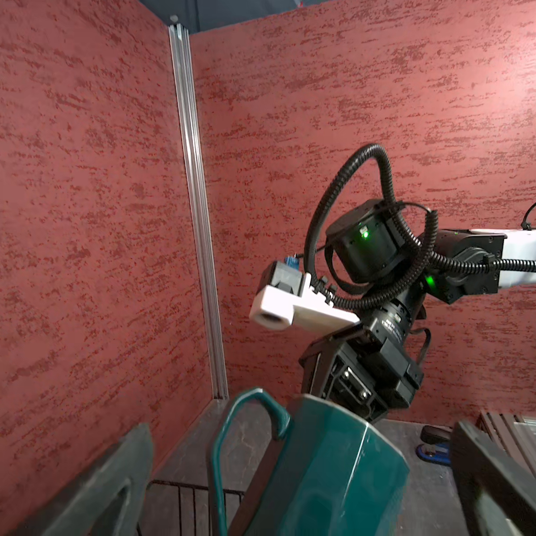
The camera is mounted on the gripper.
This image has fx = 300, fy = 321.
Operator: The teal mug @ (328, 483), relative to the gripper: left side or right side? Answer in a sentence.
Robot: The lateral correction needed for the teal mug @ (328, 483) is to the right.
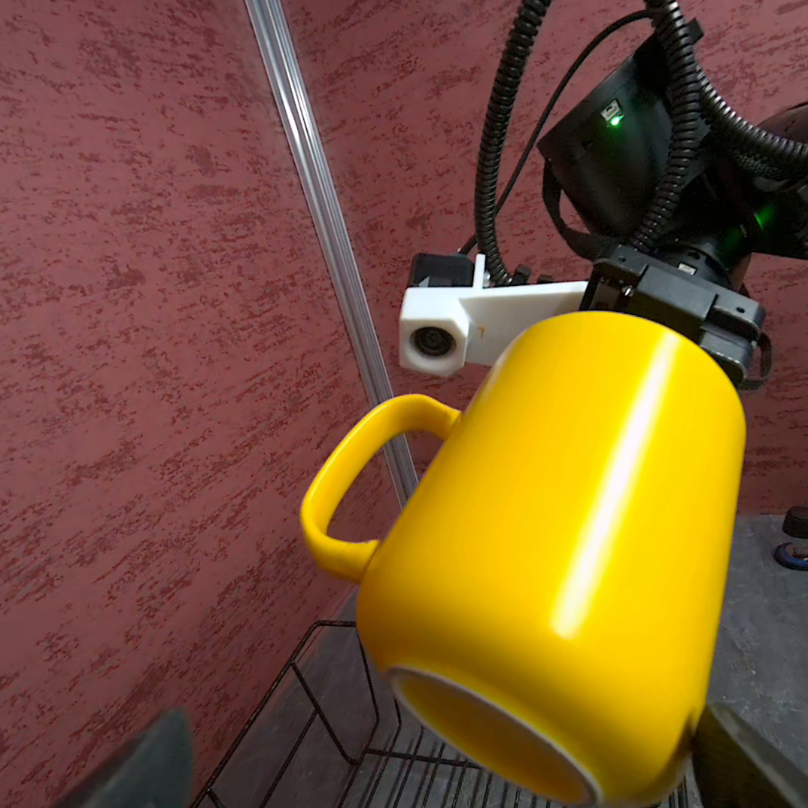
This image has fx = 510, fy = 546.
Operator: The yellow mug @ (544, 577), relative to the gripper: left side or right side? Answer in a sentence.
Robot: The lateral correction needed for the yellow mug @ (544, 577) is to the right.
